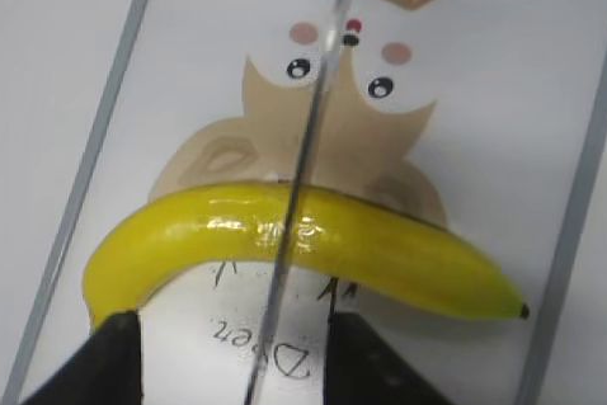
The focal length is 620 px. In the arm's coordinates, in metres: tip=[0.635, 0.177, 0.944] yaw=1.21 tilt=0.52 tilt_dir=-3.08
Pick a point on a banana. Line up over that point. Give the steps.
Banana: pixel (404, 258)
Spot straight below the gripper: (307, 307)
Error right in the image ≈ 0.040 m
Error up in the image ≈ 0.022 m
Image right, in the arm's axes = (cos(yaw), sin(yaw)) = (cos(1.21), sin(1.21)) = (0.353, 0.936)
Image up, in the arm's axes = (-sin(yaw), cos(yaw)) = (-0.936, 0.353)
Move = error right · image right + error up · image up = 0.040 · (0.353, 0.936) + 0.022 · (-0.936, 0.353) = (-0.006, 0.045) m
New position = tip + move = (0.635, 0.177) + (-0.006, 0.045) = (0.629, 0.222) m
Length of the move = √((-0.006)² + 0.045²) = 0.045 m
Lined up to begin with (within 0.02 m)? 0.045 ≥ 0.02, so no
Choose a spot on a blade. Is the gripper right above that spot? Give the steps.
Blade: pixel (328, 66)
Spot straight below the gripper: (307, 307)
Error right in the image ≈ 0.010 m
Error up in the image ≈ 0.110 m
Image right, in the arm's axes = (cos(yaw), sin(yaw)) = (cos(1.21), sin(1.21)) = (0.353, 0.936)
Image up, in the arm's axes = (-sin(yaw), cos(yaw)) = (-0.936, 0.353)
Move = error right · image right + error up · image up = 0.010 · (0.353, 0.936) + 0.110 · (-0.936, 0.353) = (-0.099, 0.048) m
New position = tip + move = (0.635, 0.177) + (-0.099, 0.048) = (0.536, 0.225) m
Length of the move = √((-0.099)² + 0.048²) = 0.110 m
Lined up (within 0.02 m)? 0.110 ≥ 0.02, so no
